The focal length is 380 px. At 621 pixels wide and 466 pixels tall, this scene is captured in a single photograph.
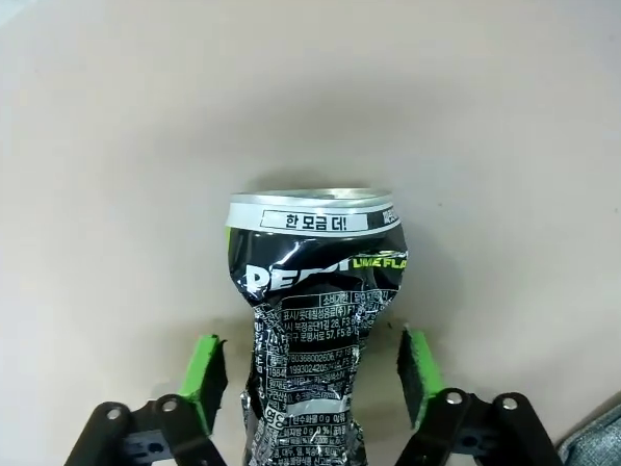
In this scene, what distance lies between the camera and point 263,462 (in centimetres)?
11.0

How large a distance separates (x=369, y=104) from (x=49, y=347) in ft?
0.636

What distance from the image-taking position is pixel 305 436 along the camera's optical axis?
113mm

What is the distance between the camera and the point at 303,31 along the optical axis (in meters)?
0.137

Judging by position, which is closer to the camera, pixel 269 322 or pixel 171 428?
pixel 171 428

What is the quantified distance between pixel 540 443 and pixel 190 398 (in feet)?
0.315

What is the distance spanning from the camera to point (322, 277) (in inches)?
4.04

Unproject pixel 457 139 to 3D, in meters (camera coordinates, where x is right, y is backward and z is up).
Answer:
(0.060, -0.143, 0.038)

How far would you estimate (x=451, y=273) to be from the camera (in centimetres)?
15.1

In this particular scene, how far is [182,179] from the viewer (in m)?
0.146

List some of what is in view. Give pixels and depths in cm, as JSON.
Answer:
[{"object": "bare table", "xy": [96, 146], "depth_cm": 14.4}, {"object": "black can", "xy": [313, 334], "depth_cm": 10.8}]

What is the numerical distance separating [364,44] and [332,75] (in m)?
0.019

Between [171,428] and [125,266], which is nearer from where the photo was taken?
[171,428]

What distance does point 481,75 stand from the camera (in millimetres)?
139

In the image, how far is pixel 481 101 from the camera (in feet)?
0.461

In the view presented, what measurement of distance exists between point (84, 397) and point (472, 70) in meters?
0.244

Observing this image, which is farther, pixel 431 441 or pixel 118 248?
pixel 118 248

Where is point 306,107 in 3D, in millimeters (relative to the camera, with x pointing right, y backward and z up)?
(-2, -142, 49)
